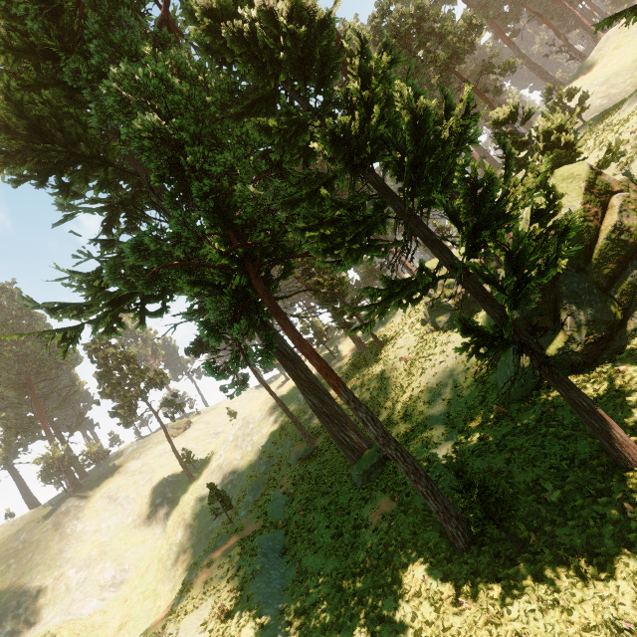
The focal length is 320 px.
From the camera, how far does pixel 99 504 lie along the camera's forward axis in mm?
49844

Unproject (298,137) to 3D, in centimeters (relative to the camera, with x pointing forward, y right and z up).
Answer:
(1181, -76, 670)

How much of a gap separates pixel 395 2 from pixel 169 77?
34.9m

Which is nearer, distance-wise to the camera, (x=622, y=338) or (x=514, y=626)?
(x=514, y=626)

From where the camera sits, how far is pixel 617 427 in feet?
32.7

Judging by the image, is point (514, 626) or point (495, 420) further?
point (495, 420)

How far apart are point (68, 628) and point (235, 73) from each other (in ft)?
154

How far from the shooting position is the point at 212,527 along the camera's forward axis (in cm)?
3388

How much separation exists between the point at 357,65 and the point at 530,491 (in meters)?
15.6

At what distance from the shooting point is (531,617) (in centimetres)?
900

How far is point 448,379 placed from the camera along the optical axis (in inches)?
854

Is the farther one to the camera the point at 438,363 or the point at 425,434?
the point at 438,363

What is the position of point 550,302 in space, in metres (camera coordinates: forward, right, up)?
(13.97, 10.19, 0.72)

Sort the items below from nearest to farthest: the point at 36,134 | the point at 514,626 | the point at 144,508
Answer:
the point at 514,626 < the point at 36,134 < the point at 144,508

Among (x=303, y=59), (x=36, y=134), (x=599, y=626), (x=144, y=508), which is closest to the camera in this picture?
(x=599, y=626)

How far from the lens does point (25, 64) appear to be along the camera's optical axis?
2102 centimetres

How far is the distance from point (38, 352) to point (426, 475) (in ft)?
254

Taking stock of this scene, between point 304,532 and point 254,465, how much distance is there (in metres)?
19.2

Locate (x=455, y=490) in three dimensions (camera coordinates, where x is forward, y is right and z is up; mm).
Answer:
(11008, 4730, -5934)

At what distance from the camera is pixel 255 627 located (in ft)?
48.0

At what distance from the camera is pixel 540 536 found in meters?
10.5

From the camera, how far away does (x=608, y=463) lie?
10.5 m

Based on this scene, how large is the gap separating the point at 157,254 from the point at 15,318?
243 ft
